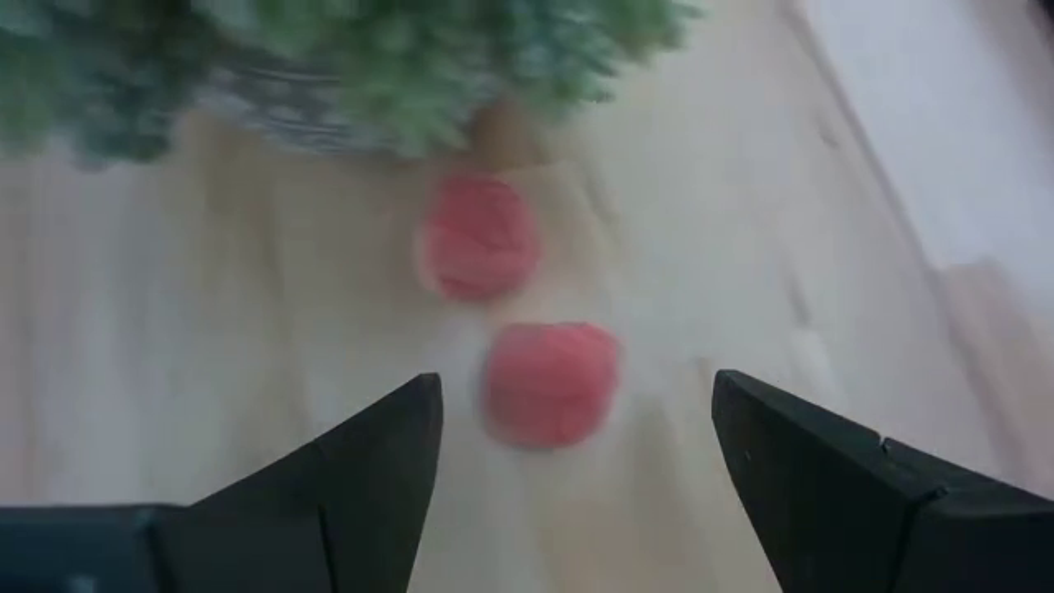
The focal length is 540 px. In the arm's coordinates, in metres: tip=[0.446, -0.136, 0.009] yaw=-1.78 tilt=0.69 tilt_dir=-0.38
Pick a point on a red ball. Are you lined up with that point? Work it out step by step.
Red ball: at (550, 381)
Going straight down, the gripper lands at: (563, 399)
Offset right in the image: about -0.004 m
Offset up in the image: about 0.004 m
Image right, in the arm's axes = (cos(yaw), sin(yaw)) = (cos(-1.78), sin(-1.78)) = (-0.208, -0.978)
Image up, in the arm's axes = (-sin(yaw), cos(yaw)) = (0.978, -0.208)
Move = offset right * image right + offset up * image up = -0.004 * (-0.208, -0.978) + 0.004 * (0.978, -0.208) = (0.005, 0.003) m
Target = tip + move = (0.446, -0.136) + (0.005, 0.003) = (0.451, -0.133) m
Length of the move = sqrt(0.005^2 + 0.003^2) = 0.006 m
Lined up (within 0.02 m)? 0.006 < 0.02, so yes
